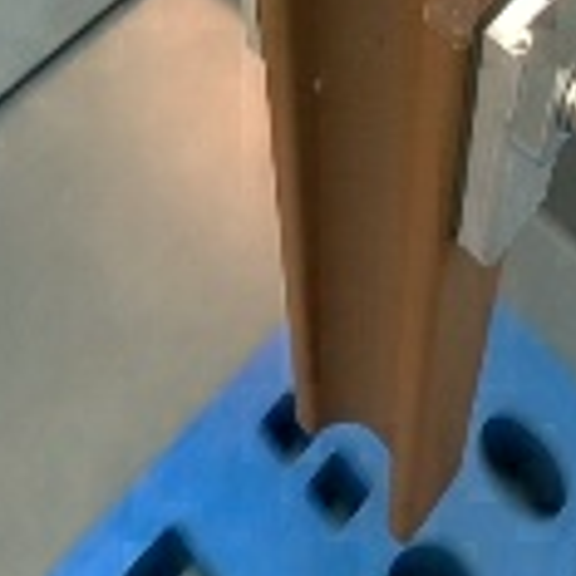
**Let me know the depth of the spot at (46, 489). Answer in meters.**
0.41 meters

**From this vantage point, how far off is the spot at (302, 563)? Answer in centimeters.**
34 centimeters

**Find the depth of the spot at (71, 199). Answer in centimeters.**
49 centimeters

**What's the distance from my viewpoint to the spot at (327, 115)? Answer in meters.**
0.16 meters

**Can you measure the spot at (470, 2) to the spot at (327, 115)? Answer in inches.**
2 inches

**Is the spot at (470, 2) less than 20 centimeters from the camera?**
yes

